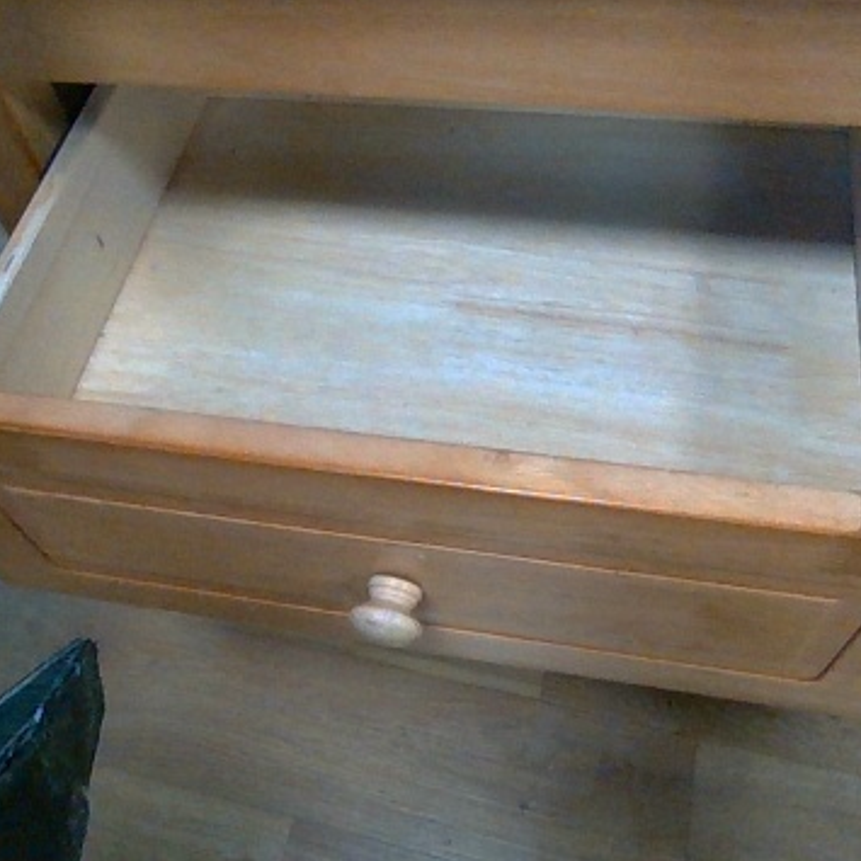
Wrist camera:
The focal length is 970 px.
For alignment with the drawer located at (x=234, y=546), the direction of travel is left.
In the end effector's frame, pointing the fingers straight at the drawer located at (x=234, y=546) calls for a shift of 2.6 inches left and 4.9 inches down.
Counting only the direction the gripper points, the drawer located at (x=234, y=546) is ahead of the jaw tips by 7.6 inches.
